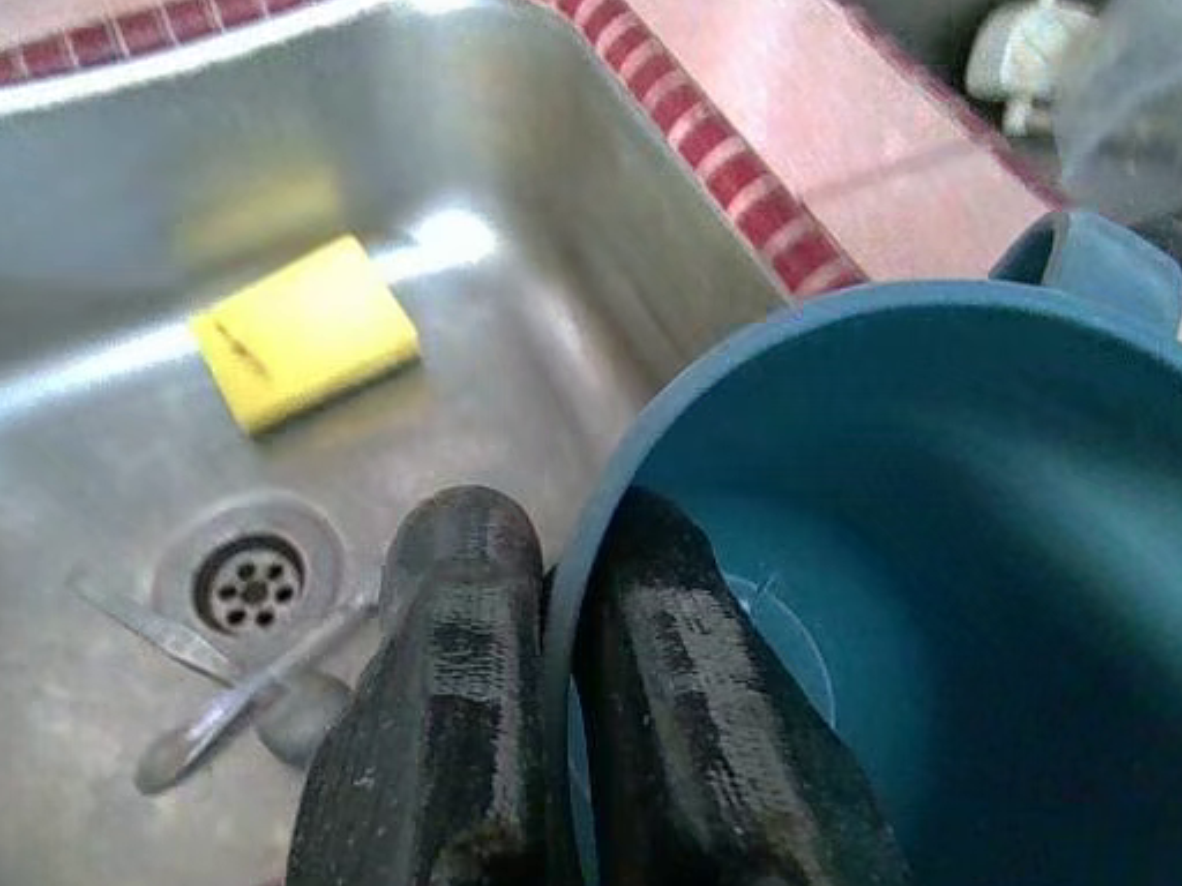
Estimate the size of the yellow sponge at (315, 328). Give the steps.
Physical span ≈ 9.2 cm
Opposite edges: (214, 379), (388, 292)
Span in the image = sqrt((388 - 214)^2 + (379 - 292)^2) = 195 px
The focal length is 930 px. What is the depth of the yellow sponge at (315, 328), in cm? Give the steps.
Distance = focal length * physical span / span in the image = 930 * 9.2 / 195 = 43.9 cm
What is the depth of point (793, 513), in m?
0.12
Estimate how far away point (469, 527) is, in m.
0.08
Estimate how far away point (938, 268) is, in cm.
26.1
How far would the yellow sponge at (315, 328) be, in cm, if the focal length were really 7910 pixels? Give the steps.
Distance = focal length * physical span / span in the image = 7910 * 9.2 / 195 = 373.2 cm
